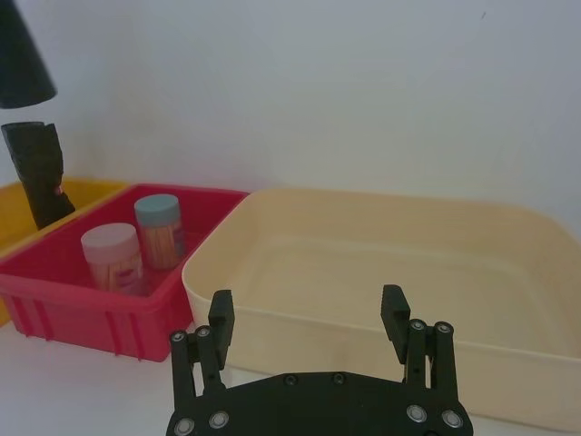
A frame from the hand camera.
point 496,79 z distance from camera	0.388 meters
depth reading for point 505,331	0.348 meters
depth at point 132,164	0.531 meters
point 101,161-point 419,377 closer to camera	point 419,377
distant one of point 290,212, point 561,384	point 290,212
